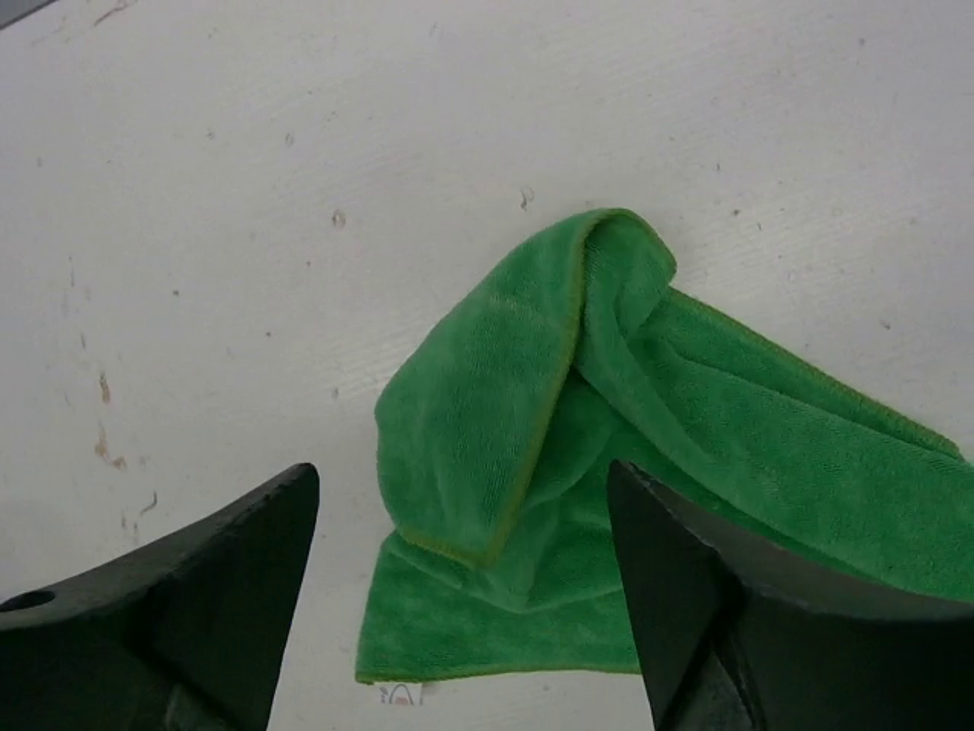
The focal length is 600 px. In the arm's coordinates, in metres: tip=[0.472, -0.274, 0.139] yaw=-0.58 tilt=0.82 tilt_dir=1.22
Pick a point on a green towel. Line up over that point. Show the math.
Green towel: at (572, 364)
Where the gripper would land: (520, 427)
Gap right in the image ≈ 0.017 m
Gap up in the image ≈ 0.023 m
Image right, in the arm's axes = (cos(yaw), sin(yaw)) = (cos(-0.58), sin(-0.58)) = (0.836, -0.548)
Image up, in the arm's axes = (-sin(yaw), cos(yaw)) = (0.548, 0.836)
Move = gap right · image right + gap up · image up = 0.017 · (0.836, -0.548) + 0.023 · (0.548, 0.836) = (0.027, 0.010) m
Target = tip + move = (0.472, -0.274) + (0.027, 0.010) = (0.499, -0.264) m
Length of the move = √(0.027² + 0.010²) = 0.029 m
Lined up already (within 0.02 m)? 0.029 ≥ 0.02, so no
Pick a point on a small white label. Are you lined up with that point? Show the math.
Small white label: at (393, 693)
Where the gripper would land: (520, 427)
Gap right in the image ≈ -0.072 m
Gap up in the image ≈ -0.143 m
Image right, in the arm's axes = (cos(yaw), sin(yaw)) = (cos(-0.58), sin(-0.58)) = (0.836, -0.548)
Image up, in the arm's axes = (-sin(yaw), cos(yaw)) = (0.548, 0.836)
Move = gap right · image right + gap up · image up = -0.072 · (0.836, -0.548) + (-0.143) · (0.548, 0.836) = (-0.139, -0.080) m
Target = tip + move = (0.472, -0.274) + (-0.139, -0.080) = (0.333, -0.354) m
Length of the move = √((-0.139)² + (-0.080)²) = 0.160 m
Lined up (within 0.02 m)? 0.160 ≥ 0.02, so no
